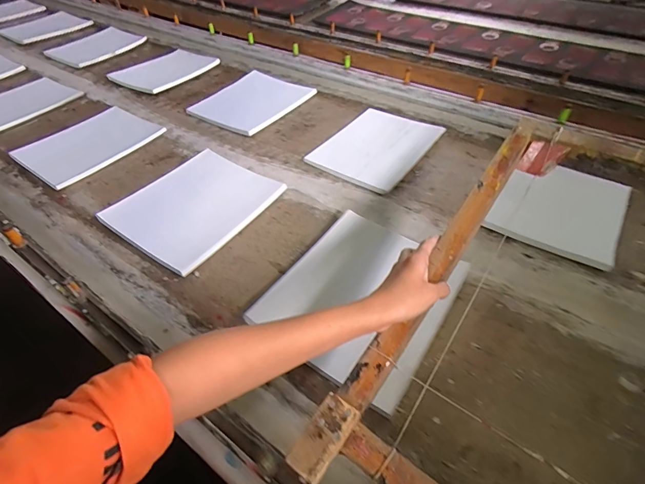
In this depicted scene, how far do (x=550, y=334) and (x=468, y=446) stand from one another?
0.20m

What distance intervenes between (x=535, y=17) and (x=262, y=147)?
1.46 m

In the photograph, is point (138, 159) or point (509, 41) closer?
point (138, 159)

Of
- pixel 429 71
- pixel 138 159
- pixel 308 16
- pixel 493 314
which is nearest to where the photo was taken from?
pixel 493 314

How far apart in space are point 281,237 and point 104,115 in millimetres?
656

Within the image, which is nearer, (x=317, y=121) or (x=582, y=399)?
(x=582, y=399)

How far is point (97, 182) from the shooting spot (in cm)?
78.5

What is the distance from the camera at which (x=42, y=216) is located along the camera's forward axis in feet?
2.36

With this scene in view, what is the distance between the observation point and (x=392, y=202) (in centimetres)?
70.4

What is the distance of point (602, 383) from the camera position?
0.46m

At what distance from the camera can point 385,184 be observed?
2.440ft

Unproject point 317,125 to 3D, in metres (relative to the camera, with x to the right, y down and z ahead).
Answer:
(-0.014, -0.296, 0.928)

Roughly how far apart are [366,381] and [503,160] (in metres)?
0.35

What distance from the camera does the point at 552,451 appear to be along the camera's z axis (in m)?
0.41

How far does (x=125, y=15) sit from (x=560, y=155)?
1.70 metres

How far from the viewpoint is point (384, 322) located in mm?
347

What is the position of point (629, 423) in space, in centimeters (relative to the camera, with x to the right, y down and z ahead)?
(36.2, 21.5, 43.1)

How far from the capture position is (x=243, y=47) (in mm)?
1230

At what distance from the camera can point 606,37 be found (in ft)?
4.45

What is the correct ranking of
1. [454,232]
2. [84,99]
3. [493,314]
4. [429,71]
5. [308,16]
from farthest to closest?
[308,16]
[429,71]
[84,99]
[493,314]
[454,232]

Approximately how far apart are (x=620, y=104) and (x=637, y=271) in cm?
69.2

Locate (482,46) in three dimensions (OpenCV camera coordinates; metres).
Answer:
(0.597, -0.731, 1.365)

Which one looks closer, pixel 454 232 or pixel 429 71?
pixel 454 232
